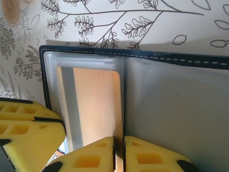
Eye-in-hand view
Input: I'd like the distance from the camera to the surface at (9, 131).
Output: around 101 millimetres
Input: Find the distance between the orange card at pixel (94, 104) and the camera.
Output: around 98 millimetres
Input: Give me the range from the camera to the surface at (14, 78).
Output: around 192 millimetres
